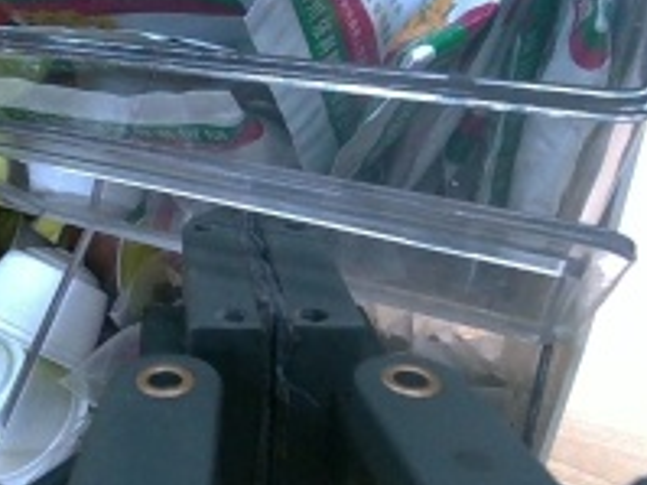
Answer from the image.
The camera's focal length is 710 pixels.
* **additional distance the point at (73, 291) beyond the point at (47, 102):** 4.0 in
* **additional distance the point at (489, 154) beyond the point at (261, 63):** 1.8 in
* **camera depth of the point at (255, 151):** 4.9 in
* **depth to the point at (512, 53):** 5.1 in
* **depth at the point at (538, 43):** 5.1 in
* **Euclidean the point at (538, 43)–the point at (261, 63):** 2.1 in
